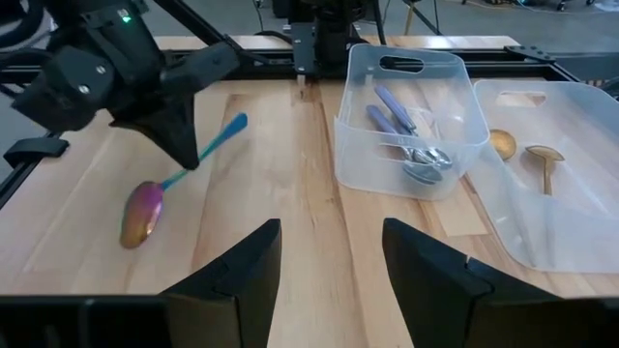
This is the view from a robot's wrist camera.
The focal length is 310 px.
Q1. If you cropped inward from the left edge of this photo, which would be cut off first, the pale blue handle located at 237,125 or the gold spoon located at 501,139?
A1. the pale blue handle

Q2. Which border of the image, right or left, is nearer to the iridescent spoon located at 145,202?
A2. left

Q3. If this photo were mirrored horizontally, which would appear on the right, the gold spoon located at 501,139 or the pale blue handle?
A3. the pale blue handle

Q4. Which side edge of the image, right or left, would the iridescent spoon located at 145,202 reach if pushed sideways along the longest route out?
A4. right

